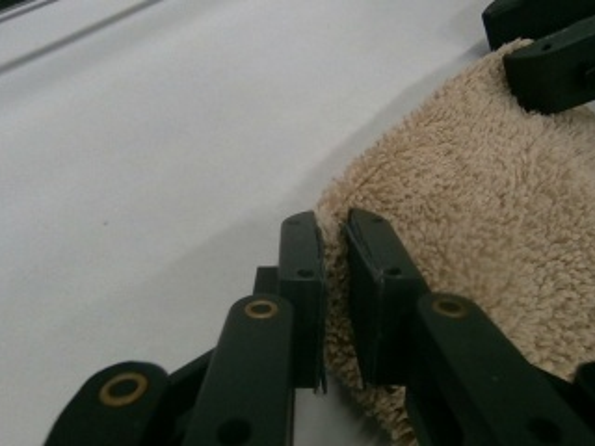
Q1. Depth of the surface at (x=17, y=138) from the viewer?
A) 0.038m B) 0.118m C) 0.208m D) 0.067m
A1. B

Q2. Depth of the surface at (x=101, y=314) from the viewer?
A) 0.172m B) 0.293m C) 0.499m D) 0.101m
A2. D

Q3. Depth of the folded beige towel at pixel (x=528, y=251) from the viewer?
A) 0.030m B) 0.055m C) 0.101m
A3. C

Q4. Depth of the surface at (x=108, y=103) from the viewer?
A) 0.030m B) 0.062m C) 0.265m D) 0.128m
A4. D

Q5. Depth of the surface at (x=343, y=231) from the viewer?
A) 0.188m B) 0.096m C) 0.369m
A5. B

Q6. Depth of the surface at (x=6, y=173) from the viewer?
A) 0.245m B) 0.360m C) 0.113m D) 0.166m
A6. C

